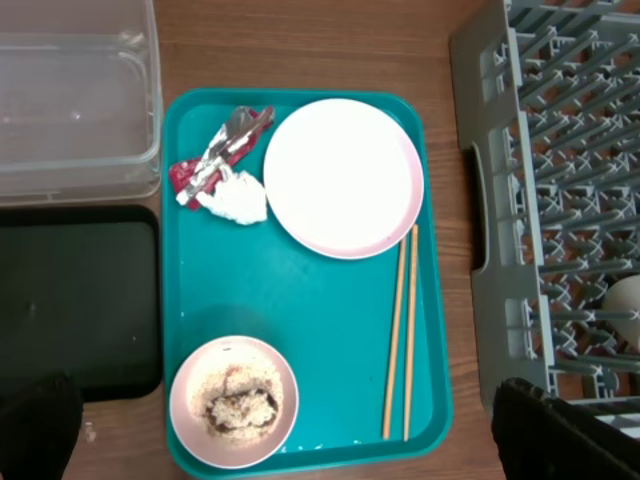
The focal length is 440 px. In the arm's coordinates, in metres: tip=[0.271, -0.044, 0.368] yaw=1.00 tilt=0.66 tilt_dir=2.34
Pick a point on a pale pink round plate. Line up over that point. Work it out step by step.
Pale pink round plate: pixel (343, 160)
Where the gripper would land: (227, 337)
Offset right in the image ≈ 0.130 m
Offset up in the image ≈ 0.200 m
Image right, in the arm's axes = (cos(yaw), sin(yaw)) = (cos(1.00), sin(1.00)) = (0.540, 0.841)
Image up, in the arm's axes = (-sin(yaw), cos(yaw)) = (-0.841, 0.540)
Move = offset right × image right + offset up × image up = 0.130 × (0.540, 0.841) + 0.200 × (-0.841, 0.540) = (-0.098, 0.217) m
New position = tip + move = (0.271, -0.044) + (-0.098, 0.217) = (0.173, 0.173) m
Distance to move = √((-0.098)² + 0.217²) = 0.238 m
Lined up before moving (within 0.02 m)? 0.238 ≥ 0.02, so no
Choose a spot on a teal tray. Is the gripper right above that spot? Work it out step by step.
Teal tray: pixel (251, 286)
Where the gripper would land: (227, 337)
Offset right in the image ≈ 0.027 m
Offset up in the image ≈ 0.053 m
Image right, in the arm's axes = (cos(yaw), sin(yaw)) = (cos(1.00), sin(1.00)) = (0.540, 0.841)
Image up, in the arm's axes = (-sin(yaw), cos(yaw)) = (-0.841, 0.540)
Move = offset right × image right + offset up × image up = 0.027 × (0.540, 0.841) + 0.053 × (-0.841, 0.540) = (-0.030, 0.051) m
New position = tip + move = (0.271, -0.044) + (-0.030, 0.051) = (0.241, 0.007) m
Distance to move = √((-0.030)² + 0.051²) = 0.059 m
Lined up (within 0.02 m)? 0.059 ≥ 0.02, so no
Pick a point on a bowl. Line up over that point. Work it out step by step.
Bowl: pixel (224, 455)
Where the gripper would land: (227, 337)
Offset right in the image ≈ 0.002 m
Offset up in the image ≈ -0.110 m
Image right, in the arm's axes = (cos(yaw), sin(yaw)) = (cos(1.00), sin(1.00)) = (0.540, 0.841)
Image up, in the arm's axes = (-sin(yaw), cos(yaw)) = (-0.841, 0.540)
Move = offset right × image right + offset up × image up = 0.002 × (0.540, 0.841) + (-0.110) × (-0.841, 0.540) = (0.094, -0.058) m
New position = tip + move = (0.271, -0.044) + (0.094, -0.058) = (0.365, -0.102) m
Distance to move = √(0.094² + (-0.058)²) = 0.110 m
Lined up before moving (within 0.02 m)? 0.110 ≥ 0.02, so no
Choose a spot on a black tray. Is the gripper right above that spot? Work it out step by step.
Black tray: pixel (11, 295)
Where the gripper would land: (227, 337)
Offset right in the image ≈ -0.215 m
Offset up in the image ≈ 0.038 m
Image right, in the arm's axes = (cos(yaw), sin(yaw)) = (cos(1.00), sin(1.00)) = (0.540, 0.841)
Image up, in the arm's axes = (-sin(yaw), cos(yaw)) = (-0.841, 0.540)
Move = offset right × image right + offset up × image up = -0.215 × (0.540, 0.841) + 0.038 × (-0.841, 0.540) = (-0.148, -0.160) m
New position = tip + move = (0.271, -0.044) + (-0.148, -0.160) = (0.123, -0.204) m
Distance to move = √((-0.148)² + (-0.160)²) = 0.218 m
Lined up (within 0.02 m)? 0.218 ≥ 0.02, so no
